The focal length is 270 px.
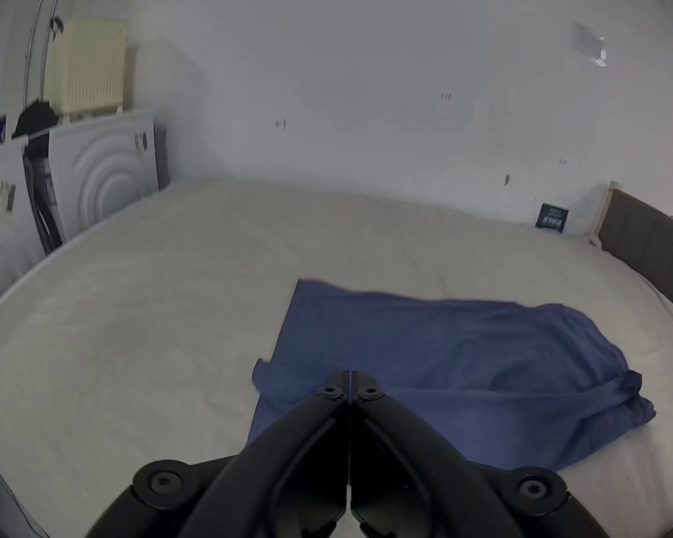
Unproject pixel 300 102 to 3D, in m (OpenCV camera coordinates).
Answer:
(-0.151, -0.656, 0.929)

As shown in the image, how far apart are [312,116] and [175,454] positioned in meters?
1.09

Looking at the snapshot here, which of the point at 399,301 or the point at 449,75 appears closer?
the point at 399,301

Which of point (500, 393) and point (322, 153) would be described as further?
point (322, 153)

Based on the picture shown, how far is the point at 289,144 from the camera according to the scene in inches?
40.28

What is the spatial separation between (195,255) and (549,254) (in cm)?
103.3

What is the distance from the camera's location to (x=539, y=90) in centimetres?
72.2

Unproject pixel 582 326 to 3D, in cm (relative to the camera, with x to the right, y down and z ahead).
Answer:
(53.3, 13.6, 41.4)

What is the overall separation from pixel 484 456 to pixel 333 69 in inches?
46.24

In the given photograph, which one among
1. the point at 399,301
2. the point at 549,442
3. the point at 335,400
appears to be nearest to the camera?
the point at 335,400

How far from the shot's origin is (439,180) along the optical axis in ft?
3.30

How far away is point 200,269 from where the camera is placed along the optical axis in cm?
49.0

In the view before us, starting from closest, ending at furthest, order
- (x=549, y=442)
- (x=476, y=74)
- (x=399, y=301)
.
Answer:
(x=549, y=442)
(x=399, y=301)
(x=476, y=74)

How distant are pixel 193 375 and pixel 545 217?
1.39m

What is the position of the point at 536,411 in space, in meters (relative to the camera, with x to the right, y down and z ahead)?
(0.277, 0.207, 0.275)

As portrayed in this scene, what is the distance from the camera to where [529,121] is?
80.2 cm

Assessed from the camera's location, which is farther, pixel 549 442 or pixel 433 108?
pixel 433 108

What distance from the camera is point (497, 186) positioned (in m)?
0.97

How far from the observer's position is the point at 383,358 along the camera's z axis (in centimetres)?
35.9

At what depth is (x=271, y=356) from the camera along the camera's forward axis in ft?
1.14

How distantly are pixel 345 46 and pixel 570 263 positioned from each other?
3.714ft

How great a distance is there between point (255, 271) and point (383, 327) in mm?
261

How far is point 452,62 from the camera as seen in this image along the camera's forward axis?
0.76 meters
